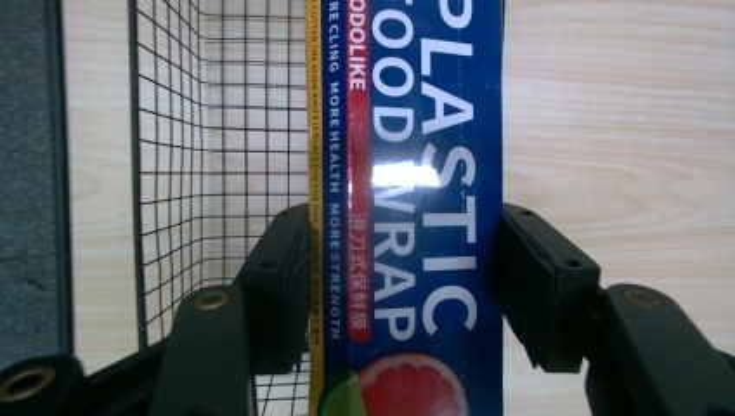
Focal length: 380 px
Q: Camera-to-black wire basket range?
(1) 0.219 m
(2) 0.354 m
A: 1
